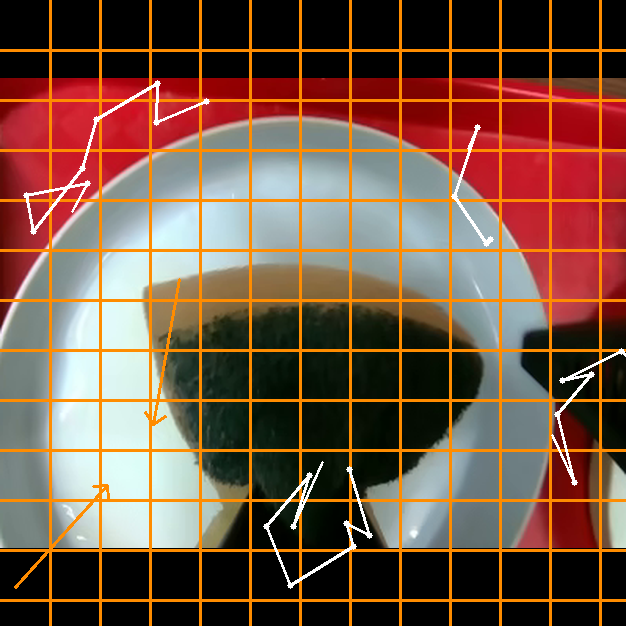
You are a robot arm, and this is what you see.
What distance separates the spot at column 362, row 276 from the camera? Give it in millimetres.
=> about 178 millimeters
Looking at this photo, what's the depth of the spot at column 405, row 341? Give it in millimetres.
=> about 83 millimeters
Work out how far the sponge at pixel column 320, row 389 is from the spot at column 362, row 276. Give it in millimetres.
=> about 103 millimeters
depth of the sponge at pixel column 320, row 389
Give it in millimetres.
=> about 79 millimeters
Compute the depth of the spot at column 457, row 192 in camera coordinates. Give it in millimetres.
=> about 170 millimeters
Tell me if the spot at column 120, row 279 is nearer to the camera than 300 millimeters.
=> yes
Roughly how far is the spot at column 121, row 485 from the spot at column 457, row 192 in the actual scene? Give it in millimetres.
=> about 144 millimeters
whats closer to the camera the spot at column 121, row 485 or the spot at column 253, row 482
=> the spot at column 253, row 482
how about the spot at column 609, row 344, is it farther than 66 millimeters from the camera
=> yes
